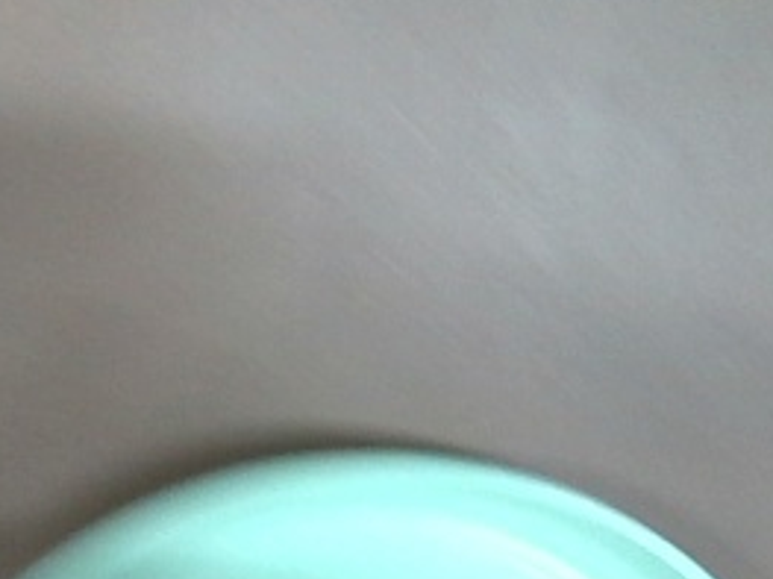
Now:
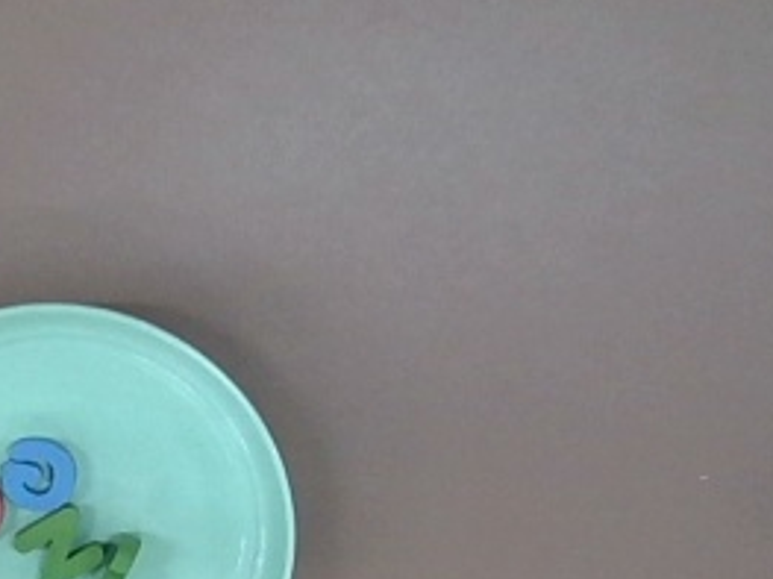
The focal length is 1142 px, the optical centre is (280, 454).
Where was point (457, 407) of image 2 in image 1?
out of view
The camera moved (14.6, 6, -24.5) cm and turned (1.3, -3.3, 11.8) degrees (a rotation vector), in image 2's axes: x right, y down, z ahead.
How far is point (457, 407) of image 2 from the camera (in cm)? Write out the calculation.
Match in image 1: out of view, so can't triangulate
Estimated depth ≈ 49.8 cm
